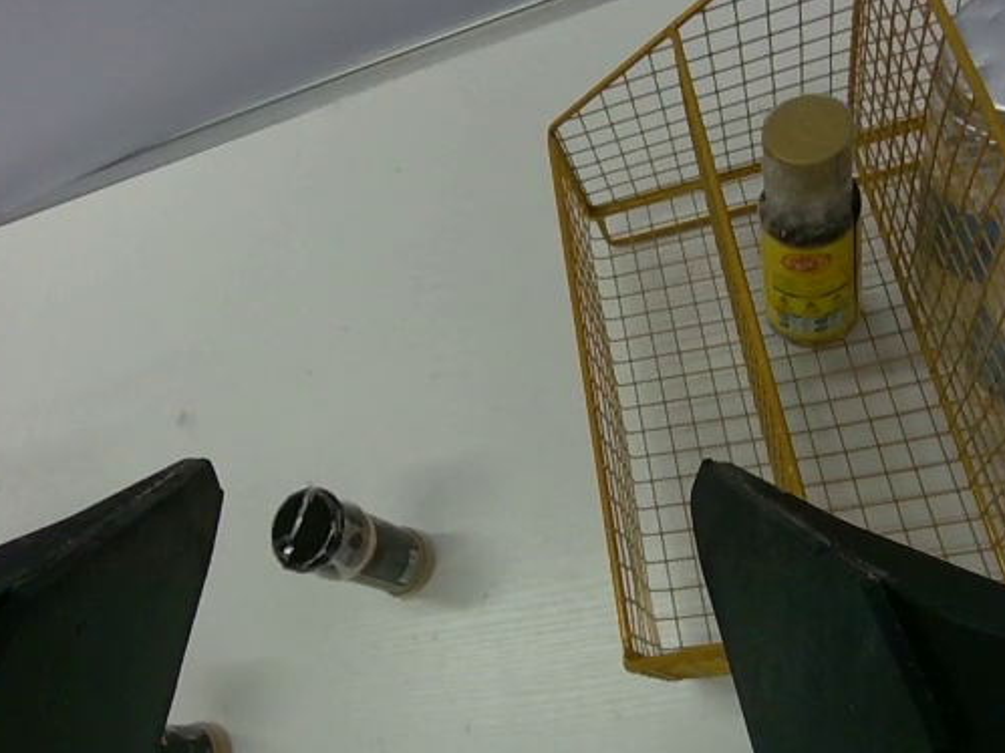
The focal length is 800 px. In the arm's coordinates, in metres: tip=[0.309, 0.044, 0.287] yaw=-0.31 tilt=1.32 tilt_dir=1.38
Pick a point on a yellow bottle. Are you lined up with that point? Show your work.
Yellow bottle: pixel (810, 226)
Spot straight below the gripper: (690, 634)
Error right in the image ≈ 0.081 m
Error up in the image ≈ 0.124 m
Image right, in the arm's axes = (cos(yaw), sin(yaw)) = (cos(-0.31), sin(-0.31)) = (0.952, -0.305)
Image up, in the arm's axes = (-sin(yaw), cos(yaw)) = (0.305, 0.952)
Move = error right × image right + error up × image up = 0.081 × (0.952, -0.305) + 0.124 × (0.305, 0.952) = (0.115, 0.093) m
New position = tip + move = (0.309, 0.044) + (0.115, 0.093) = (0.424, 0.137) m
Distance to move = √(0.115² + 0.093²) = 0.148 m
Lined up (within 0.02 m)? 0.148 ≥ 0.02, so no
